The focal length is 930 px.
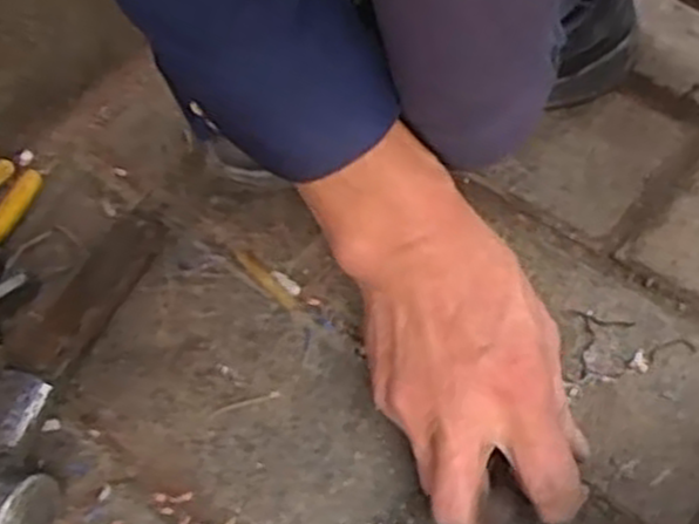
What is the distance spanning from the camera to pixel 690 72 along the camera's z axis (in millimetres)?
599

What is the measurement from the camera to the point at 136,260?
20.14 inches

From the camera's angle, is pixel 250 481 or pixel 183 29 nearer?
pixel 183 29

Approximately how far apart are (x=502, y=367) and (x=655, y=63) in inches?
12.12

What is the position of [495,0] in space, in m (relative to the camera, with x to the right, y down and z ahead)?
(0.055, -0.099, 0.359)

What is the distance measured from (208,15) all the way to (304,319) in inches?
7.87

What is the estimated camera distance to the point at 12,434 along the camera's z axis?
1.449 feet

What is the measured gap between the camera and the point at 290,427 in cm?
46.5

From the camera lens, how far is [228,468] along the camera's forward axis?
45.4cm

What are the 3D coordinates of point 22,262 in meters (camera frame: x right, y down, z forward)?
(-0.190, 0.001, 0.542)

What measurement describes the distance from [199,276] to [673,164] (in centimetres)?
28.4

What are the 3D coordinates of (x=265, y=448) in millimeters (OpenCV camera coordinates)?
(-42, 93, 459)

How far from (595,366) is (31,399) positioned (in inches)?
11.12

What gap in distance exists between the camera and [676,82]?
59.4 centimetres

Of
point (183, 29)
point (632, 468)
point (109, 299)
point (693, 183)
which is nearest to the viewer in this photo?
point (183, 29)

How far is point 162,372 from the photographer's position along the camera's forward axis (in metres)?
0.49

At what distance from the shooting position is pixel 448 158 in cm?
41.6

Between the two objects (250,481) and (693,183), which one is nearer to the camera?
(250,481)

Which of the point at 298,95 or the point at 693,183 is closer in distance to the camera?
the point at 298,95

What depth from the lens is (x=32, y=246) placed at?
1.797 ft

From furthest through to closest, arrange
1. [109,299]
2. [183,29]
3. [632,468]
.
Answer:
[109,299]
[632,468]
[183,29]

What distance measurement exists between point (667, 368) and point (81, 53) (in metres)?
0.40
